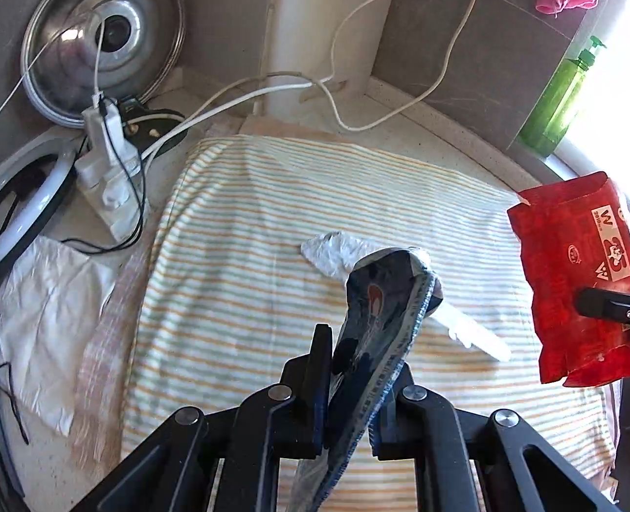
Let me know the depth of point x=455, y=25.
37.8 centimetres.
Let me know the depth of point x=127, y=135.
37.0 centimetres.
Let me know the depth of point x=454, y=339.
26.5 centimetres.
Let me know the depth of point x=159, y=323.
22.9 centimetres.
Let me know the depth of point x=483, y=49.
37.6 centimetres.
